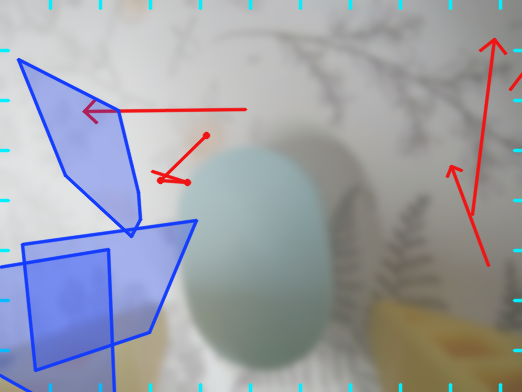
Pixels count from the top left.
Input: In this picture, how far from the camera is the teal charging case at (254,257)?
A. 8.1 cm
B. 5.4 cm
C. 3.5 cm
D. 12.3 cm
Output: A
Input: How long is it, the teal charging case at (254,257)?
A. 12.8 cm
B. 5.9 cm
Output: B
